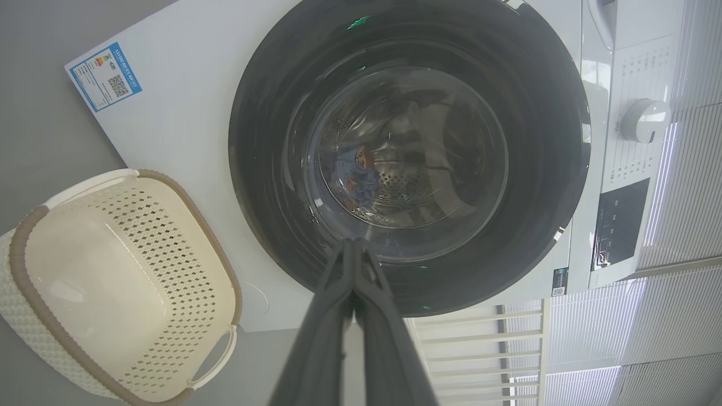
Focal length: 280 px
camera-to-surface at <208, 329> distance ... 43.2 centimeters
closest between the white control knob seen at <645, 120> and the dark display panel seen at <619, 223> ... the white control knob
deeper of the surface at <485, 105> and the surface at <117, 120> ... the surface at <117, 120>
the surface at <238, 131> z-depth ... 35.3 centimeters
depth to the surface at <448, 295> ... 42.5 centimeters
viewer distance to the surface at <406, 272> ... 43.6 centimeters
